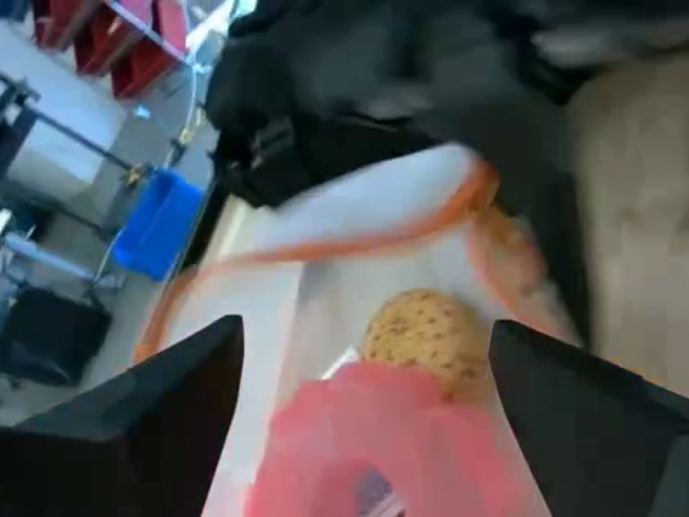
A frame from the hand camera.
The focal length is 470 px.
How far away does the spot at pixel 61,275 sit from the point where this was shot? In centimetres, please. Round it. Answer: 311
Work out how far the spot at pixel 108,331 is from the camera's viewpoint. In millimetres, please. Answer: 2848
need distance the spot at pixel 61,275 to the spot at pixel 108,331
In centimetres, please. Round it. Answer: 63
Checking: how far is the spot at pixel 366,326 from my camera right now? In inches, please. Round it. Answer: 12
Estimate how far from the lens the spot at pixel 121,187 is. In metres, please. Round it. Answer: 3.67
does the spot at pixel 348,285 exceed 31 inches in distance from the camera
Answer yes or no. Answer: no
